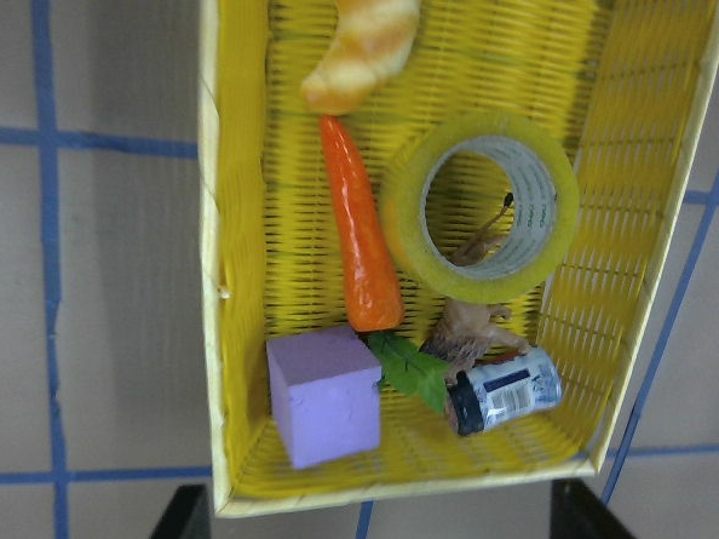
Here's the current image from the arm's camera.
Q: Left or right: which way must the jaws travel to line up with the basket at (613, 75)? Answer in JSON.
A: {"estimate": "right"}
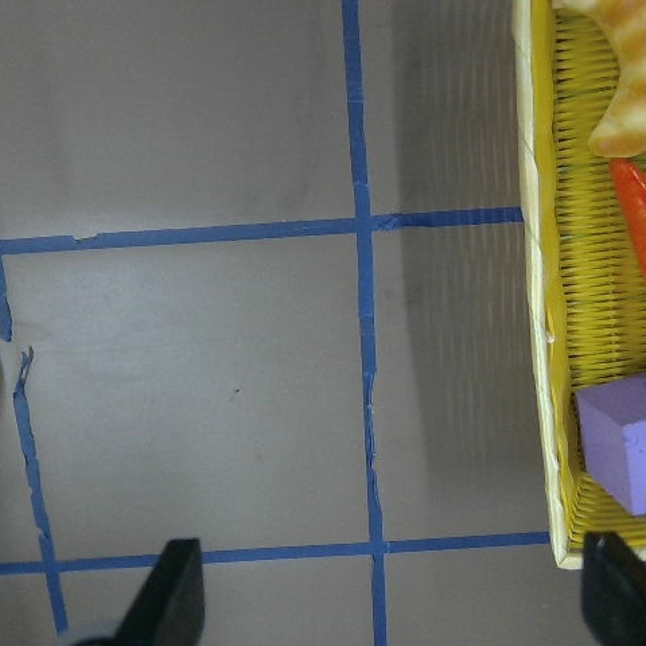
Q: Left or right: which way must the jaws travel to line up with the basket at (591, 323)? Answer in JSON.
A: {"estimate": "right"}
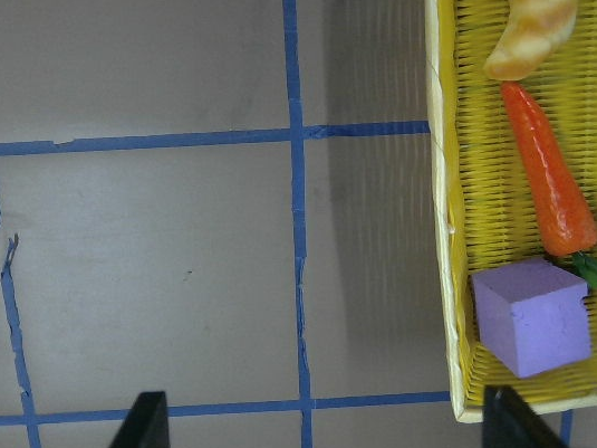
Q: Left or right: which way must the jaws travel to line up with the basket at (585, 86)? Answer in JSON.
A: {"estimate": "right"}
